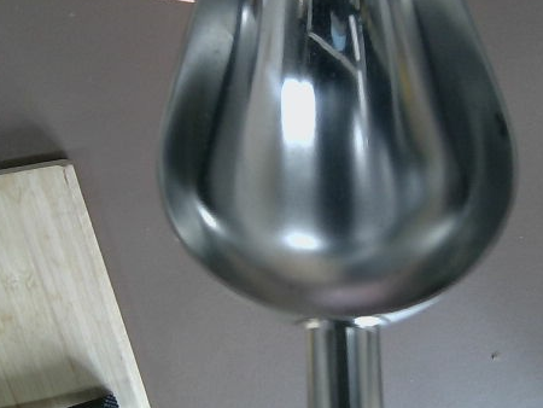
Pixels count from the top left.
In the comparison between point x=188, y=386 and point x=9, y=62, the closer to the camera is point x=9, y=62.
Of point x=245, y=262 and point x=106, y=394, the shallower in depth is point x=245, y=262.
